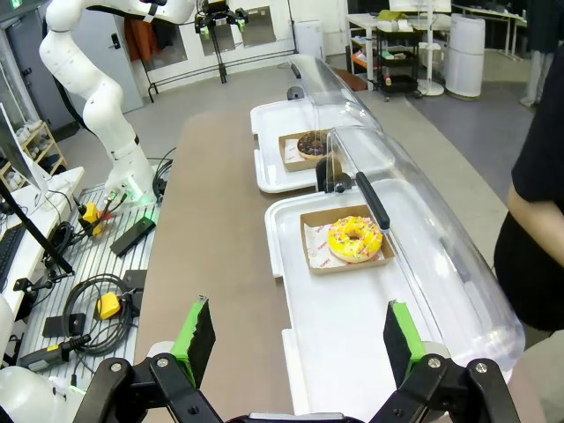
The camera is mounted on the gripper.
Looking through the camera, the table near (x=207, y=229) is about six hundred fifty-four millimetres away.
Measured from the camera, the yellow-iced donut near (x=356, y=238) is five hundred thirty-eight millimetres away.
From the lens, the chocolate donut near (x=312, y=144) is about seven hundred sixty-six millimetres away.
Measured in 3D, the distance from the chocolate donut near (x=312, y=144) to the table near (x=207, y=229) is three hundred twenty-seven millimetres.
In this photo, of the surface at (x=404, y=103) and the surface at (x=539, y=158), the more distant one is the surface at (x=404, y=103).
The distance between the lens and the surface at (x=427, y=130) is two thousand three hundred sixty millimetres.
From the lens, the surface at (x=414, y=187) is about four hundred two millimetres away.
